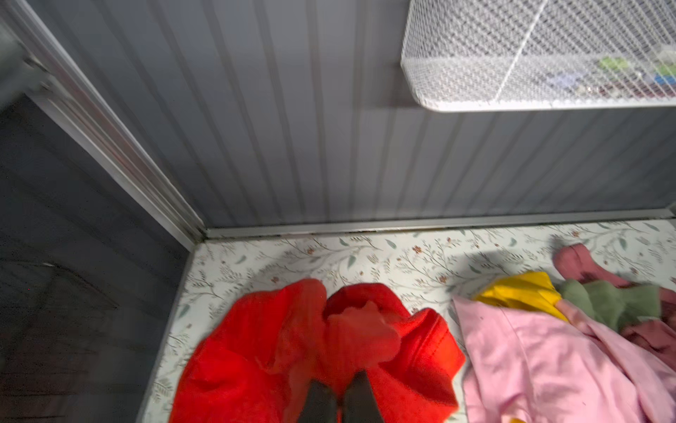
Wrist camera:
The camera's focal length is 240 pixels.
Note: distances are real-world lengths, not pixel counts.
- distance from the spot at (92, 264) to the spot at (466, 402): 60.2 cm
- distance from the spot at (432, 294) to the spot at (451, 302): 3.7 cm
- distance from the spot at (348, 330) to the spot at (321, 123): 33.6 cm
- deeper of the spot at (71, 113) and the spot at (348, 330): The spot at (71, 113)
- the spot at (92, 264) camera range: 34.6 cm
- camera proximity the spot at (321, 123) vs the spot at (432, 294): The spot at (321, 123)
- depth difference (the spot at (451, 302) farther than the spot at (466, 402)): 8.8 cm
